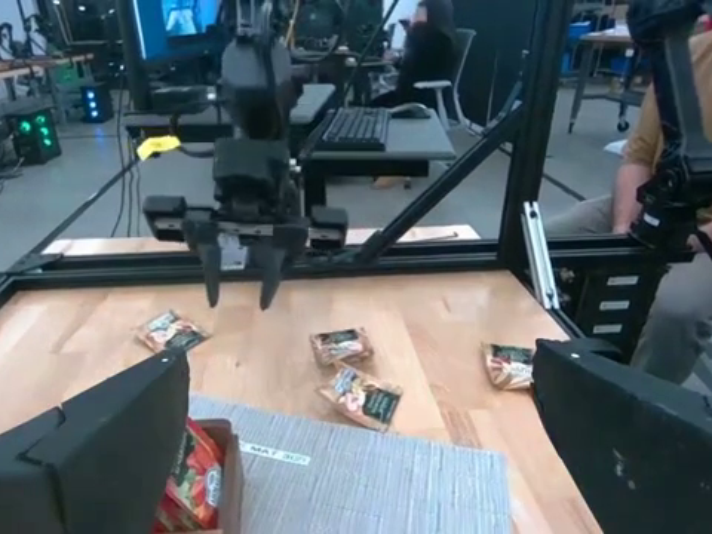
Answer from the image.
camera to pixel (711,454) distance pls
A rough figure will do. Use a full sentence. From where the picture was taken, pixel (711,454) is about 0.07 meters away.
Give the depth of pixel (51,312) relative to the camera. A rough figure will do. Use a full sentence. By my estimate, pixel (51,312) is 0.60 meters from the camera.
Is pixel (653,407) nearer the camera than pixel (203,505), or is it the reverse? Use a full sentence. Comparing pixel (653,407) with pixel (203,505), the nearer to the camera is pixel (653,407).
